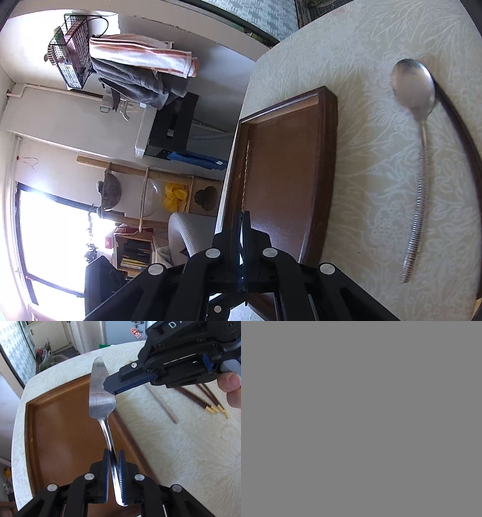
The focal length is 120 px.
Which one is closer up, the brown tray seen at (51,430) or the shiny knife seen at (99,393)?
The shiny knife.

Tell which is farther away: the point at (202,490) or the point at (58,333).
The point at (58,333).

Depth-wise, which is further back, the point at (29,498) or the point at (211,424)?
The point at (211,424).

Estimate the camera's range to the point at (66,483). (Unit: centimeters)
15.4cm.

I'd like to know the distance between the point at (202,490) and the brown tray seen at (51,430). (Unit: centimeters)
29.3cm.

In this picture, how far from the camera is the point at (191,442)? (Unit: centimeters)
19.4cm.

